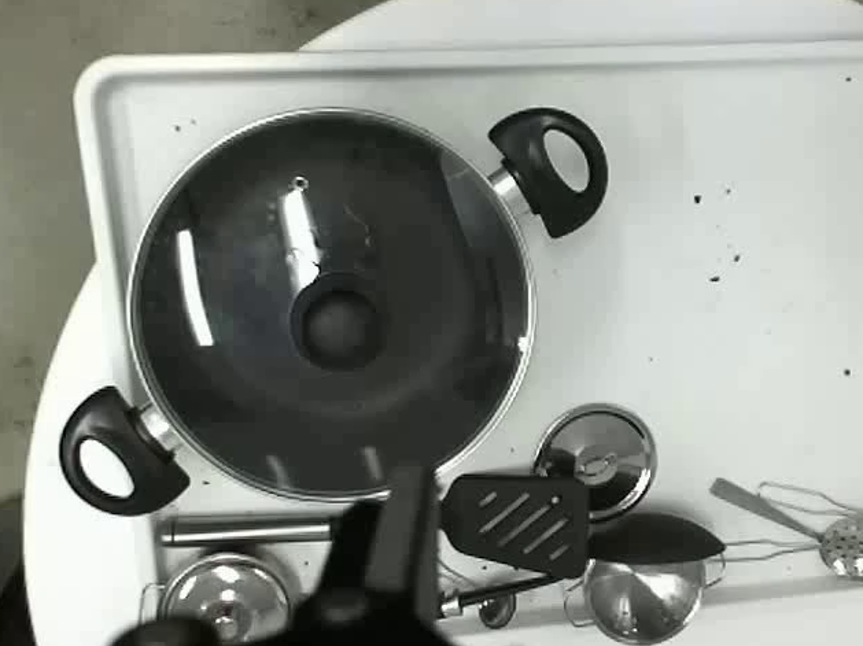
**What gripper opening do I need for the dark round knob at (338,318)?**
Maybe 54 mm.

